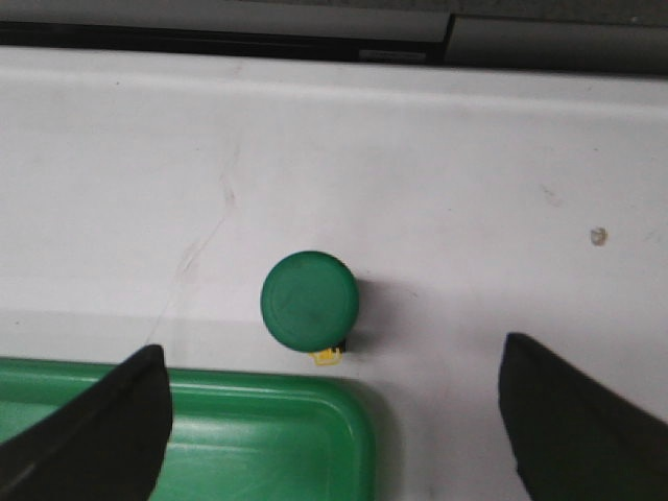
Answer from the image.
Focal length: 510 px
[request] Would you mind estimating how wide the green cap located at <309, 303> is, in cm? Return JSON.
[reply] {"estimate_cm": 3.7}
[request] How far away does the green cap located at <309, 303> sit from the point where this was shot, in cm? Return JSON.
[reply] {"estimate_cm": 19.5}
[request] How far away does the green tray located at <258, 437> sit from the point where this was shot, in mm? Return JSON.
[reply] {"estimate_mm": 254}
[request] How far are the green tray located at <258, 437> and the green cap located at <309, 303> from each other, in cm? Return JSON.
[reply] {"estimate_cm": 9.9}
